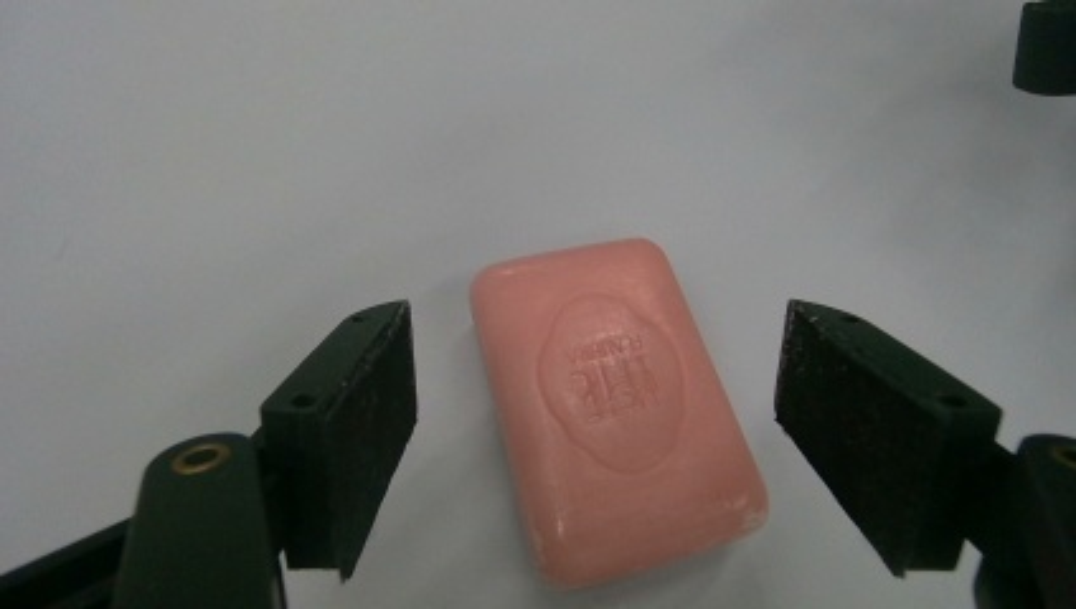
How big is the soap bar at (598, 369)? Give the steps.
Physical size ≈ 7.4 cm
Edges: (559, 252), (662, 562)
Apparent size = sqrt((662 - 559)^2 + (562 - 252)^2) = 327 px
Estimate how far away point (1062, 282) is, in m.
0.173
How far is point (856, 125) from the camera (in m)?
0.200
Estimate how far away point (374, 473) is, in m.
0.080
